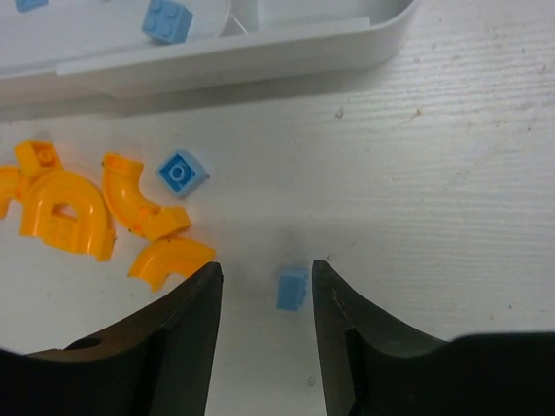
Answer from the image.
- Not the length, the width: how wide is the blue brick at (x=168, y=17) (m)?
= 0.018
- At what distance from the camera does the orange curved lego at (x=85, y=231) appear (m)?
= 0.189
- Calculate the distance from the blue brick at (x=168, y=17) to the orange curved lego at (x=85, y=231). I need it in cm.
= 10.8
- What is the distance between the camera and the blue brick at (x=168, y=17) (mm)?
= 162
